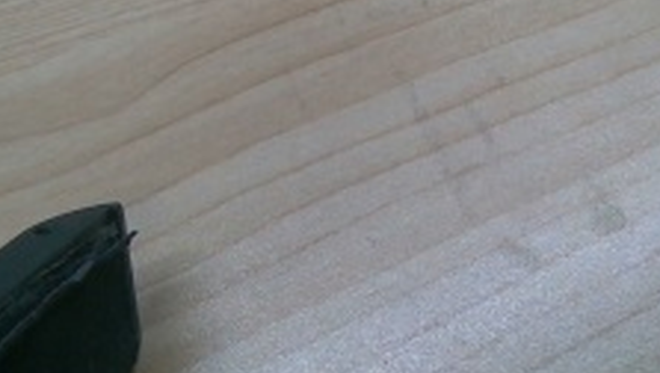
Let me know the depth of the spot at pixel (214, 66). Looks like 127mm.
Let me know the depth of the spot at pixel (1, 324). Looks like 64mm.
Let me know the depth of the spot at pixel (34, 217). Looks like 117mm.
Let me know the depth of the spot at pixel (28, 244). Looks like 76mm.
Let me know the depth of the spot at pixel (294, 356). Looks like 103mm.
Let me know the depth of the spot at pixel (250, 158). Looks like 118mm.
